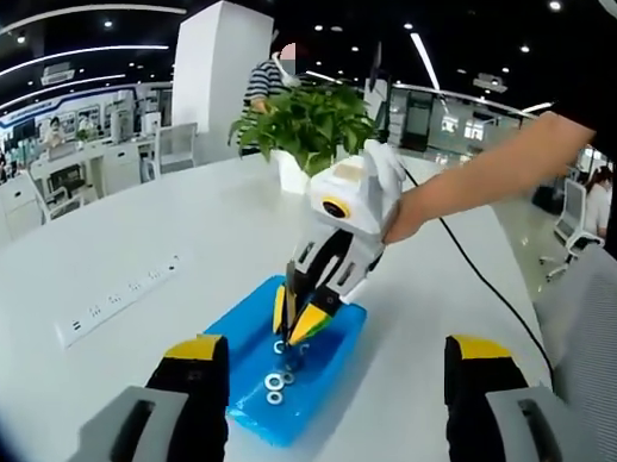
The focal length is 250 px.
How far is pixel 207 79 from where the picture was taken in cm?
248.3

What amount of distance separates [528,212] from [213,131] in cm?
511.3

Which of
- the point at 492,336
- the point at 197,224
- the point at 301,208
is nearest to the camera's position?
the point at 492,336

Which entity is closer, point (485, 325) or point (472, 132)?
point (485, 325)

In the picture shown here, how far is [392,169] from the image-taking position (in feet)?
0.62

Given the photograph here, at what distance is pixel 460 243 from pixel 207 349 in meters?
0.56

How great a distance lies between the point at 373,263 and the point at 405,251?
25.7 centimetres

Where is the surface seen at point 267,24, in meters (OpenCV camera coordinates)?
(-0.698, -2.984, 2.718)

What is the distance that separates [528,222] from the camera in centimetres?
277.1

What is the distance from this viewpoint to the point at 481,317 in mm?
291

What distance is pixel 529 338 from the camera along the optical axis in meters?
0.23

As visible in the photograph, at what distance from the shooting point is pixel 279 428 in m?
0.17

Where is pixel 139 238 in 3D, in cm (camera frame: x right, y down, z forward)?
(-36.3, 1.8, 45.1)

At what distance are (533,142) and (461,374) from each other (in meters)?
0.27

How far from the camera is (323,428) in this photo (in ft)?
0.57

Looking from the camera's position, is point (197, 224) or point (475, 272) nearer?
point (475, 272)

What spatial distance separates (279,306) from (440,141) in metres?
6.19

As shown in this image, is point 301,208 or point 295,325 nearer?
point 295,325

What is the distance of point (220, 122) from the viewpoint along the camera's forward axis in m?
2.83

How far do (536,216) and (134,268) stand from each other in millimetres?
5035

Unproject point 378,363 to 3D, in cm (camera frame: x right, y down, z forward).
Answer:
(7.3, 14.7, 24.2)

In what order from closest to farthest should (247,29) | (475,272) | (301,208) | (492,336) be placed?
1. (492,336)
2. (475,272)
3. (301,208)
4. (247,29)

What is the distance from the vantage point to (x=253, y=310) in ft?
0.88
